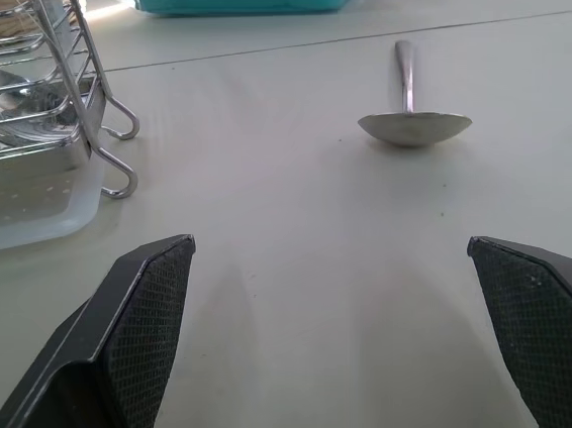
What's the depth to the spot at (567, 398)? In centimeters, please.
6.6

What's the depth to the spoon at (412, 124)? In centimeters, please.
16.1

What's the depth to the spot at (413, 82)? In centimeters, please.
22.6

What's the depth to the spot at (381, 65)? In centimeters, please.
25.1

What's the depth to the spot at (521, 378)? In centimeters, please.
7.7

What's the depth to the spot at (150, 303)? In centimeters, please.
7.1

